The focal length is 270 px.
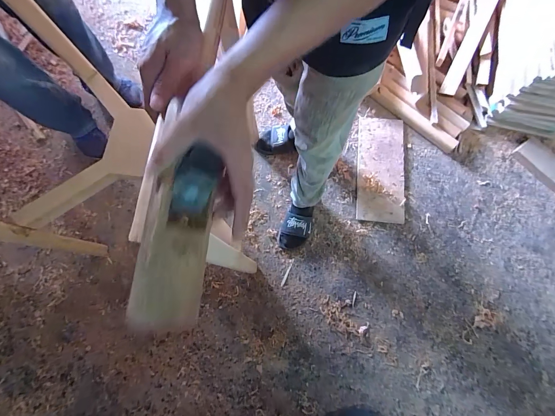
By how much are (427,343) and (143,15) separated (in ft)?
5.70

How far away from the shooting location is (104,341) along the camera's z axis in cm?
88.9

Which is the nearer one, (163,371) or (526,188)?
(163,371)

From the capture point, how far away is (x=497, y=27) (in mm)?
1045

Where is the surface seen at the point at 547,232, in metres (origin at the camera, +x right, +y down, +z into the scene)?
(0.947, 0.086, 0.957)

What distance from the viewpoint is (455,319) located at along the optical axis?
891mm

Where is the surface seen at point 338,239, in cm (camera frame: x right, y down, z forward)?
(21.4, 11.1, 96.2)

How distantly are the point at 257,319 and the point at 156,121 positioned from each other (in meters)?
0.76

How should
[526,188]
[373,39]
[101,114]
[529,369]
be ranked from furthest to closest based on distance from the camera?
[101,114] → [526,188] → [529,369] → [373,39]

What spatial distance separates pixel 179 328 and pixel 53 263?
0.51 meters

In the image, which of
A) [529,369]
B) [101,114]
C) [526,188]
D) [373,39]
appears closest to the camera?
[373,39]

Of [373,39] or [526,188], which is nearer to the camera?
[373,39]

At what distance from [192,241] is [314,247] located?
733 mm

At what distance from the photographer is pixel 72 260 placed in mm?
960

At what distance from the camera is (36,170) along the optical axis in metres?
1.04

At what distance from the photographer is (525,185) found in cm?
100.0

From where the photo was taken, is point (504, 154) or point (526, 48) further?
point (504, 154)

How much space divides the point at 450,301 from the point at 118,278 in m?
1.12

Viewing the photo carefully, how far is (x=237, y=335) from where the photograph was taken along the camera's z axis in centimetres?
89.0

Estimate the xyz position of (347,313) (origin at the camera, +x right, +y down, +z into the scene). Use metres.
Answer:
(0.232, 0.348, 0.896)

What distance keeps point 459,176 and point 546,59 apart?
0.40 metres

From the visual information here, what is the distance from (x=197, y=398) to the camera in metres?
0.85

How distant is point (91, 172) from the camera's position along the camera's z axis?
0.73 meters
